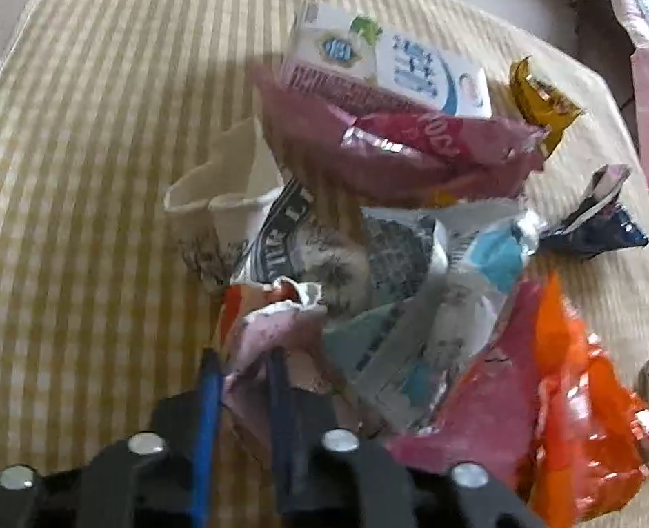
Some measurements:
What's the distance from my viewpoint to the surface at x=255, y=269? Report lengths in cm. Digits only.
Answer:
14.1
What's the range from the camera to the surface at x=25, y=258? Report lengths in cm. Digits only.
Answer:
13.9
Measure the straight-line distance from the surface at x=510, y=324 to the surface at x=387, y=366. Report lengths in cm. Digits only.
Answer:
6.7
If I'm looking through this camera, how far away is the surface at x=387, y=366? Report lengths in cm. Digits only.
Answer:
12.9
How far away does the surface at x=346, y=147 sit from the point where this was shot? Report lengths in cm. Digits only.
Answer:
14.3
